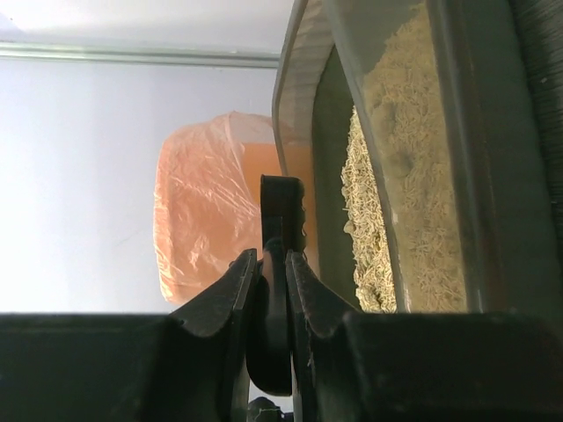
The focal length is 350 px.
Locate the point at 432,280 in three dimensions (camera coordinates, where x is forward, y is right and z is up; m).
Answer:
(0.148, 0.067, -0.028)

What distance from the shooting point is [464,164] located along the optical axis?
0.481 feet

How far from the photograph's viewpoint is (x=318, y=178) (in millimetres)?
401

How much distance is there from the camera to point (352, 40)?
0.17m

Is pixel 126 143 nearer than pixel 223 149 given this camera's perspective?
No

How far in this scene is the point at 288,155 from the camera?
1.250 feet

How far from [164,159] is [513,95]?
0.35 metres

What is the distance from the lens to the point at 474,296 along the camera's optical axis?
5.54 inches

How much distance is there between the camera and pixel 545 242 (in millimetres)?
162

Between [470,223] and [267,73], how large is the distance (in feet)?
2.73

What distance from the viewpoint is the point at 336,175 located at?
401 mm

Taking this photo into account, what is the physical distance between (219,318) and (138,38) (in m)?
0.86

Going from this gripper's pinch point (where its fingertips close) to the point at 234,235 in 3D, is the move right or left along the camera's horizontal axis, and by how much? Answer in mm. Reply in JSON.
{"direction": "left", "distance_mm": 47}

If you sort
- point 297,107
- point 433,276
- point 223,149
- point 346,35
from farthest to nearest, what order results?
point 223,149 → point 297,107 → point 346,35 → point 433,276

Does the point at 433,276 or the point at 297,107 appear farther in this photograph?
the point at 297,107

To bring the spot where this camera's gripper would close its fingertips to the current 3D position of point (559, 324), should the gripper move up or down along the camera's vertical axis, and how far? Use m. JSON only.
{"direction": "down", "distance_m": 0.033}

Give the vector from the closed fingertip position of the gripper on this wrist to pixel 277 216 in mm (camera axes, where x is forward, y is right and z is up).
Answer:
(42, 3, 17)

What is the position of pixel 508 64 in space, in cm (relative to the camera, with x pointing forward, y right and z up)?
(17.4, 11.8, 7.7)

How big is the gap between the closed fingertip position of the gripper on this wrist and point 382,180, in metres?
0.06

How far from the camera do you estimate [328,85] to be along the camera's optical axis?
14.82 inches

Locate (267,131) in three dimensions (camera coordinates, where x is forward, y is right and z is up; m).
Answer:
(0.506, -0.013, 0.122)

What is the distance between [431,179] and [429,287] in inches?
1.88

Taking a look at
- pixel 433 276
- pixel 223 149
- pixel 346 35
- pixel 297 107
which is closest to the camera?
pixel 433 276

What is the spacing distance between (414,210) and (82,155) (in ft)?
2.86

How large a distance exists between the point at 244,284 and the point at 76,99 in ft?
2.98

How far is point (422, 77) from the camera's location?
0.534ft
